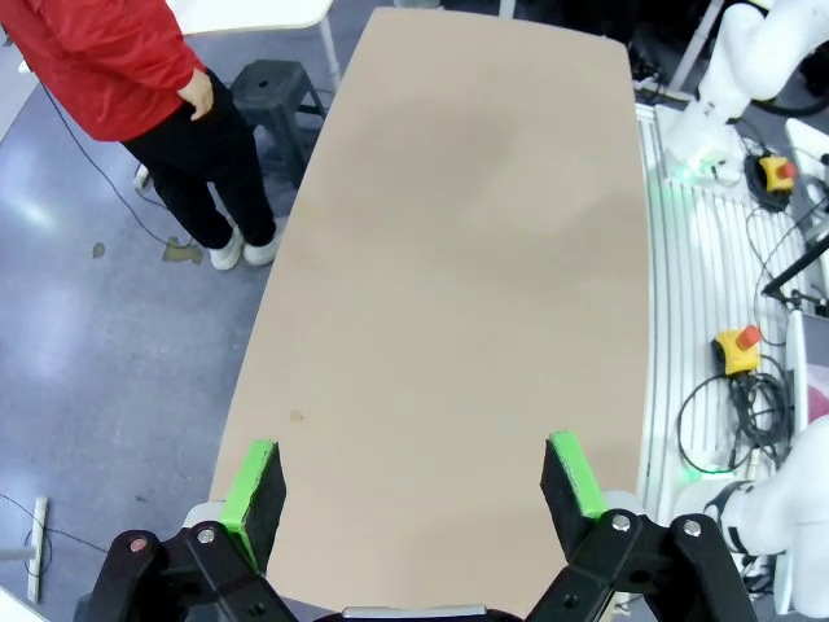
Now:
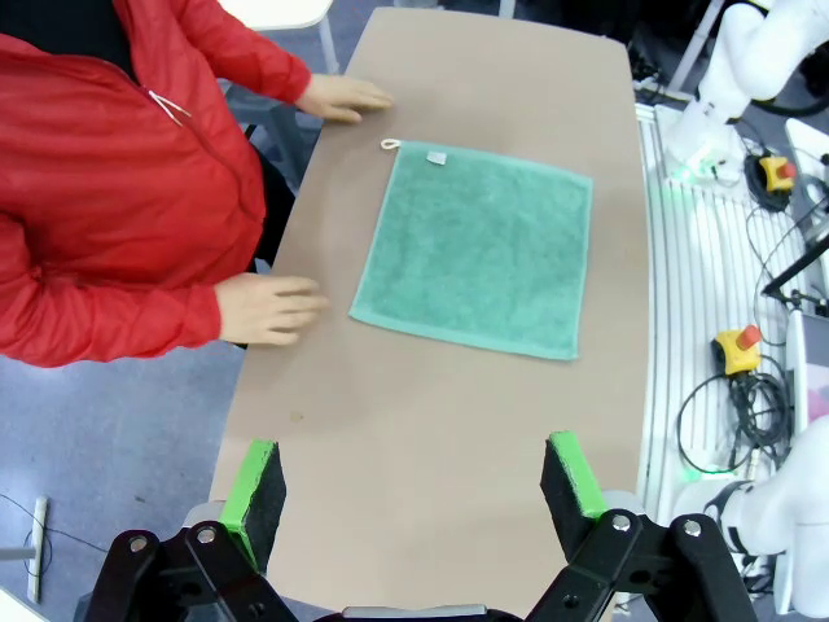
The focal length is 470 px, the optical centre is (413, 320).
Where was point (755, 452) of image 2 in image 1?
[755, 452]
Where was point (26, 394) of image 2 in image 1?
[26, 394]
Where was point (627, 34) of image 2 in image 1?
[627, 34]
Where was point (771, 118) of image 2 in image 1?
[771, 118]
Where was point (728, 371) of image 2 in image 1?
[728, 371]
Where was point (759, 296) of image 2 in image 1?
[759, 296]
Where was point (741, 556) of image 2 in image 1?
[741, 556]
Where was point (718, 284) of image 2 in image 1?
[718, 284]
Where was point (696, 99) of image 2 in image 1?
[696, 99]
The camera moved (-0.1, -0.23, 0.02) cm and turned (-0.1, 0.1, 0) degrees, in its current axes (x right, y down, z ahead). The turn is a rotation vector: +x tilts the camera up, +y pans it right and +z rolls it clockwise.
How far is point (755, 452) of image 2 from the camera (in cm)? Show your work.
Match in image 1: (755, 452)
Lens distortion: too large to triangulate
Depth by eye ≈ 67.1 cm
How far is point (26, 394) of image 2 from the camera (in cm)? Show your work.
Match in image 1: (26, 394)
Lens distortion: too large to triangulate
Depth by eye ≈ 157.6 cm
